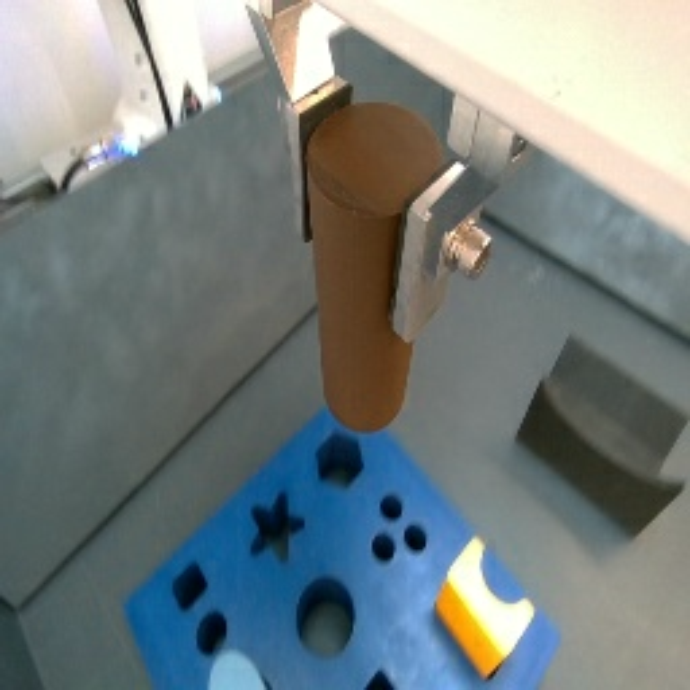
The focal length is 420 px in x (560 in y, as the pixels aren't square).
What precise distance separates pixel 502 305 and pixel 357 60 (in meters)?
0.308

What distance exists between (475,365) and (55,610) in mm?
447

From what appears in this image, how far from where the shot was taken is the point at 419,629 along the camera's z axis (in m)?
0.302

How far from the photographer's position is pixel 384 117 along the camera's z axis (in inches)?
5.44

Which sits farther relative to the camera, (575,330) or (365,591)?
(575,330)

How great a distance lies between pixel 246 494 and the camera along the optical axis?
356 mm

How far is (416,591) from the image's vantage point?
12.41 inches

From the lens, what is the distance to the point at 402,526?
0.339m

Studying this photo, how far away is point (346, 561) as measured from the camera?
0.327 metres

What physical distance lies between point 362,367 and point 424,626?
208 millimetres

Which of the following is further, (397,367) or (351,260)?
(397,367)

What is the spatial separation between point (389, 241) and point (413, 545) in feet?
0.928

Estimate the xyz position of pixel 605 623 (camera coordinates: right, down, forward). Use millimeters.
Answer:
(223, 172, 347)

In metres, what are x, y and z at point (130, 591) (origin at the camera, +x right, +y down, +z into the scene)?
(-0.180, 0.159, 0.365)

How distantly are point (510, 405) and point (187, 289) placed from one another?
356 millimetres

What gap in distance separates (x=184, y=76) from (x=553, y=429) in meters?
0.534

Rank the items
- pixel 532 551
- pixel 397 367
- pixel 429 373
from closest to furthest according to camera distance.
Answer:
pixel 397 367, pixel 532 551, pixel 429 373

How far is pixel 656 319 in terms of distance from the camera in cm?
50.5

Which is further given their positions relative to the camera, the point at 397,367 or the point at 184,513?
the point at 184,513

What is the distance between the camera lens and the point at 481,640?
0.874 feet

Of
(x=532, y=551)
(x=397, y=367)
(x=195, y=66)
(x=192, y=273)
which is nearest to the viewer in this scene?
(x=397, y=367)

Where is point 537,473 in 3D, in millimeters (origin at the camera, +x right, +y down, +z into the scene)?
(199, 93, 416)

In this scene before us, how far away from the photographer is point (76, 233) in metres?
0.384
